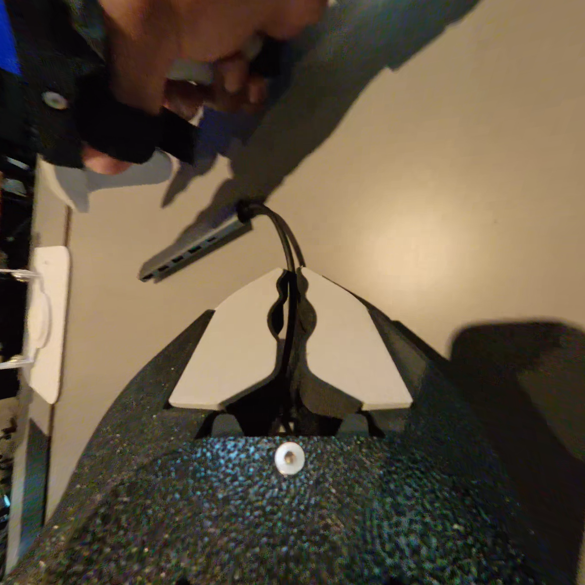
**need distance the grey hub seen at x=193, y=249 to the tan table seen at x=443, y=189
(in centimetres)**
about 16.4 centimetres

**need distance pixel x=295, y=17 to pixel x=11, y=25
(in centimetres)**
about 10.1 centimetres

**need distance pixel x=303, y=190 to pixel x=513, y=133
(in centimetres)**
about 9.8 centimetres

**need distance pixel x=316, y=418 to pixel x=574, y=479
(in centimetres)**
about 10.2 centimetres

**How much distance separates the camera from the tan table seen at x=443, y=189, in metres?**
about 0.112 metres

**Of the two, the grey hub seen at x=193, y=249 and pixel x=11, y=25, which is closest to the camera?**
pixel x=11, y=25

